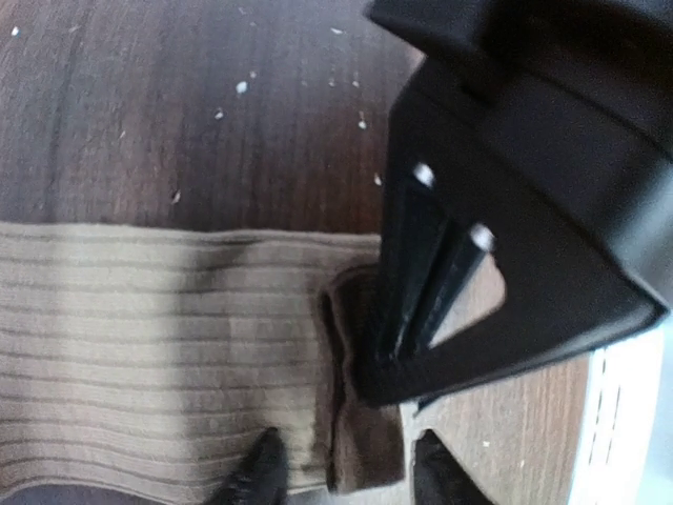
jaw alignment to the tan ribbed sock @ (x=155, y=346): left 5.3cm; up 3.1cm
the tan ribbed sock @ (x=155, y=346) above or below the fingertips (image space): above
